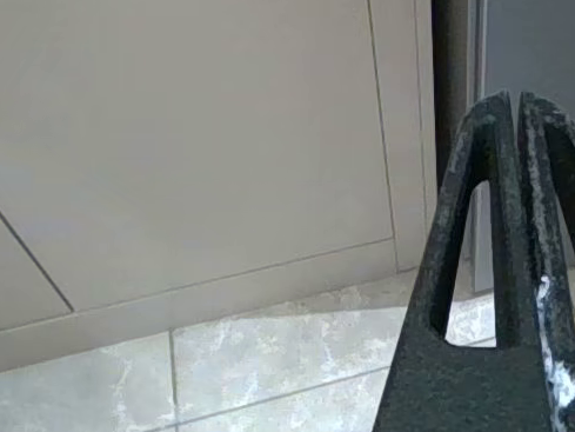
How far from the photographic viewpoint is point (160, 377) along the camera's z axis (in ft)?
3.903

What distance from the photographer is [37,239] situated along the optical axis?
3.268 feet

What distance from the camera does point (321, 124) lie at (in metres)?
0.923

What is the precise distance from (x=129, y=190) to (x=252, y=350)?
35.8 cm

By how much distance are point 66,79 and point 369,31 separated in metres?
0.311

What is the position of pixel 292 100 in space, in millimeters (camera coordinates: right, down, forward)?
(8, -133, 882)

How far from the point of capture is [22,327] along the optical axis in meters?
1.142

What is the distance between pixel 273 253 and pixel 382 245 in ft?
0.542

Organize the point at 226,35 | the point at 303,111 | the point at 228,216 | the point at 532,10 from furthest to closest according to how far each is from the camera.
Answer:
the point at 228,216 → the point at 303,111 → the point at 226,35 → the point at 532,10

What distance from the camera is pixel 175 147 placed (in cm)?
90.8

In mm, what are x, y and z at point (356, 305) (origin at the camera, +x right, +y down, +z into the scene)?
(112, 138, 1206)

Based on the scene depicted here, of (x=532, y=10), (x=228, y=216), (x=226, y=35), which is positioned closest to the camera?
(x=532, y=10)

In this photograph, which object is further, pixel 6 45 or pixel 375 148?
pixel 375 148

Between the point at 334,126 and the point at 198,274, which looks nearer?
the point at 334,126

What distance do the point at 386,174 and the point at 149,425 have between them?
0.487 meters

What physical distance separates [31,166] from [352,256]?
18.58 inches

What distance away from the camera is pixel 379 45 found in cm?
84.1

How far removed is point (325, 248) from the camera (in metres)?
1.135

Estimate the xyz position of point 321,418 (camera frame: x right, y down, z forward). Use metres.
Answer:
(0.054, 0.284, 1.112)

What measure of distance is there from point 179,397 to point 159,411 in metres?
0.032

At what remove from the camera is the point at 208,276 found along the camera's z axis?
1.127 m

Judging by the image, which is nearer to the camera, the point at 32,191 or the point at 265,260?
the point at 32,191

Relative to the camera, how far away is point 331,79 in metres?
0.867
